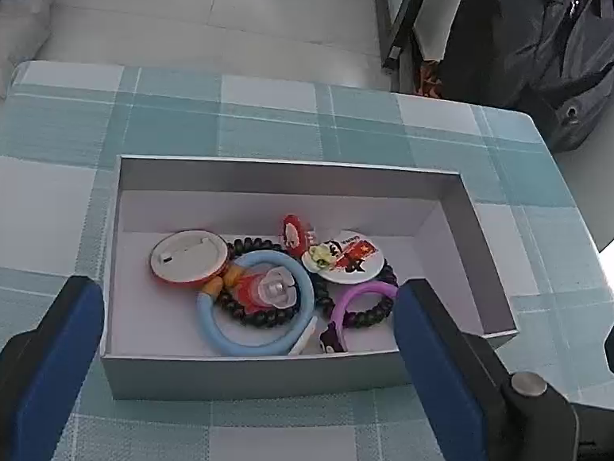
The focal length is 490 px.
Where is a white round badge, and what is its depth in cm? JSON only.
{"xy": [187, 257], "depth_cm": 24.7}
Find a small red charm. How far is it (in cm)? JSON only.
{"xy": [295, 232], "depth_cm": 25.6}
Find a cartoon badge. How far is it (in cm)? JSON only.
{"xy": [346, 256], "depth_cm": 26.0}
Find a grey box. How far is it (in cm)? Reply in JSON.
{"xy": [247, 375], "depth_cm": 18.1}
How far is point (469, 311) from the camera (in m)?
0.229
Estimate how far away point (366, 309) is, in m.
0.249
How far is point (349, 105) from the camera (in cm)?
36.7
